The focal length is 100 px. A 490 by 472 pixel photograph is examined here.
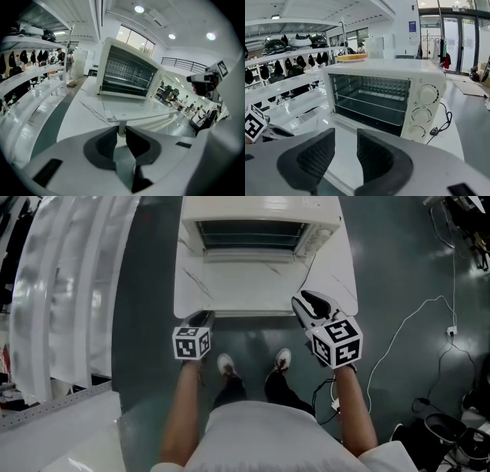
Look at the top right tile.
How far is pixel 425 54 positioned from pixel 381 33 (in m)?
2.14

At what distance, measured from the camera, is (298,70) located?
1.57 meters

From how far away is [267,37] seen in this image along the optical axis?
2.515 ft

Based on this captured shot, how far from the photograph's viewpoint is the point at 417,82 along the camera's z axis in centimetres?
22.1

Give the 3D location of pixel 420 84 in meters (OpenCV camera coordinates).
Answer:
(0.125, -0.028, 0.218)

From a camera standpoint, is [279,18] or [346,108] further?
[279,18]

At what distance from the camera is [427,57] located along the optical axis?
3.51 metres

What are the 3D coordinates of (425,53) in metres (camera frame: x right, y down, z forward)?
(2.452, -1.717, 3.449)

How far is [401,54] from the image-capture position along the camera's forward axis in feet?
12.81

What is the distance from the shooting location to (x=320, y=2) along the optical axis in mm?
1557

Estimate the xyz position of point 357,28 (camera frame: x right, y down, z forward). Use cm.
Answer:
(-40.8, -359.6, 418.8)

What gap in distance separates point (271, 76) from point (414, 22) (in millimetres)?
5457

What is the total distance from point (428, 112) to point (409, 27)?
4474 millimetres

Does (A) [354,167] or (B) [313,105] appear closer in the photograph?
(A) [354,167]

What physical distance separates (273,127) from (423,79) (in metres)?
0.46

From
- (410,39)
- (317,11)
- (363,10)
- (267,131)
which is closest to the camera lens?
(267,131)

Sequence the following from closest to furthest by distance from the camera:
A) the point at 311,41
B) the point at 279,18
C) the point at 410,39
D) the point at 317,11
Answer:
1. the point at 311,41
2. the point at 279,18
3. the point at 317,11
4. the point at 410,39

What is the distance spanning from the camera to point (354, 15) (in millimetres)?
3033

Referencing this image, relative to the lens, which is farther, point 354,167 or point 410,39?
point 410,39

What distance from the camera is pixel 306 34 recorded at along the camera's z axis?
1324 millimetres

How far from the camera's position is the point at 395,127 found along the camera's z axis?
349 mm

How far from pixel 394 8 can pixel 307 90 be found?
4456 millimetres

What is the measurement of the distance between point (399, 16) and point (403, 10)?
0.33 meters
